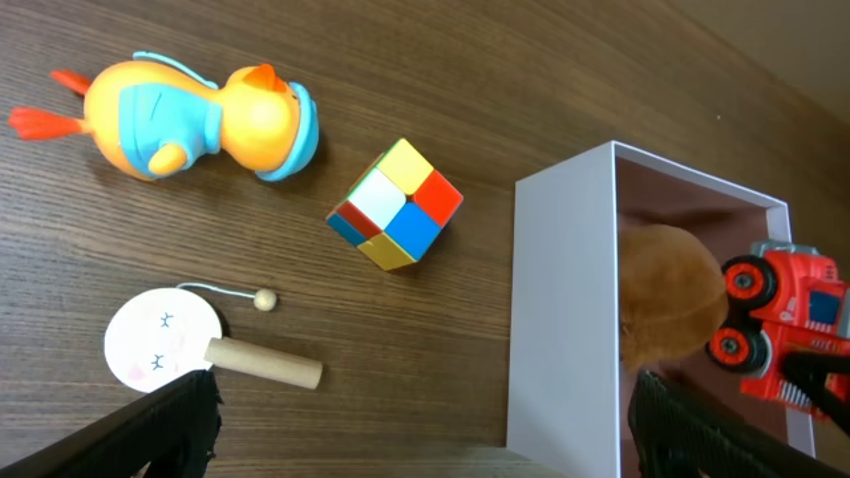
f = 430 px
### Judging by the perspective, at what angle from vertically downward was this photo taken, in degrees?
28 degrees

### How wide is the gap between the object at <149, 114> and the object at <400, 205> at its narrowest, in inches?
1.0 in

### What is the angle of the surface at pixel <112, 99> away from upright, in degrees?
55 degrees

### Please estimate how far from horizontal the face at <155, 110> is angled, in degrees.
9 degrees

